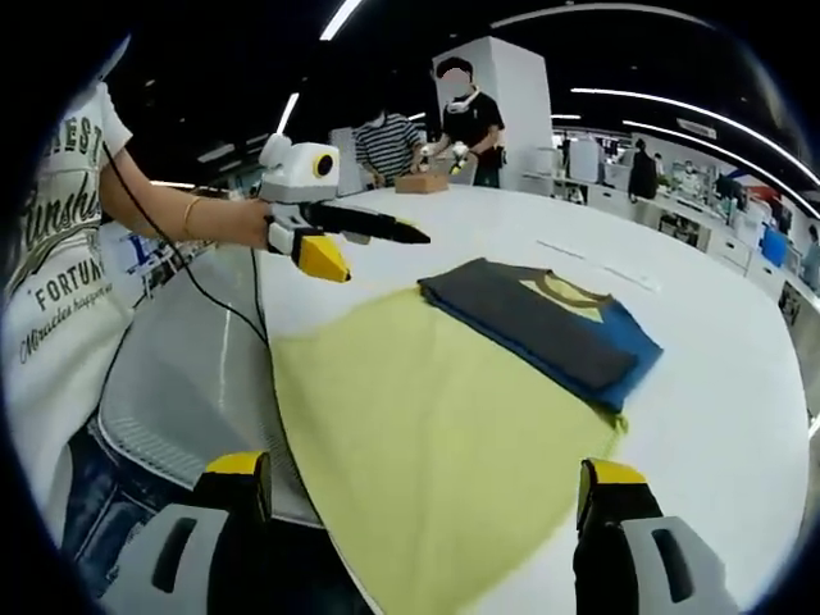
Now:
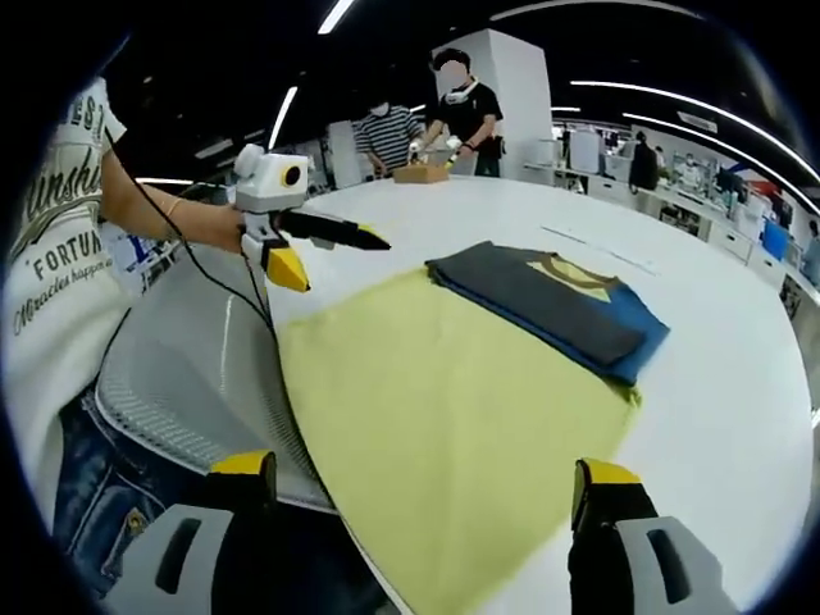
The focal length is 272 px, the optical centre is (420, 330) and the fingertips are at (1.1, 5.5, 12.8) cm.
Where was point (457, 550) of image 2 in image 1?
[438, 565]
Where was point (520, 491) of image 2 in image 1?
[503, 512]
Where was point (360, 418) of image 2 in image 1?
[349, 439]
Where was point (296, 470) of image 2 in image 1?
[287, 489]
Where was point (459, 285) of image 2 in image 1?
[450, 305]
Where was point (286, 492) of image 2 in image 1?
[278, 510]
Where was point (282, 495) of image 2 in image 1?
[275, 512]
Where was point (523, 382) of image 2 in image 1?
[508, 408]
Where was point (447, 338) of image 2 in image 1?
[437, 360]
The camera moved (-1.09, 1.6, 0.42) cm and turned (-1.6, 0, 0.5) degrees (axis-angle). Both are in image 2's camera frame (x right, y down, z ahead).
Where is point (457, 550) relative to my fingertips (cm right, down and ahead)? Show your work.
Match in image 1: (438, 565)
Lens distortion: too large to triangulate
Estimated depth ≈ 12.3 cm
Right of the camera ≈ 2.2 cm
Down from the camera ≈ 13.2 cm
From the fingertips = (right, down, depth) - fingertips = (2.2, 13.2, 12.3) - (1.1, 5.5, 12.8) = (1.1, 7.7, -0.5) cm
Is that point where the fingertips would close? no
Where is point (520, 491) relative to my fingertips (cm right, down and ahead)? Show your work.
Match in image 1: (503, 512)
Lens distortion: too large to triangulate
Estimated depth ≈ 14.5 cm
Right of the camera ≈ 6.5 cm
Down from the camera ≈ 10.4 cm
From the fingertips = (right, down, depth) - fingertips = (6.5, 10.4, 14.5) - (1.1, 5.5, 12.8) = (5.4, 4.9, 1.7) cm
Is that point where the fingertips would close? no
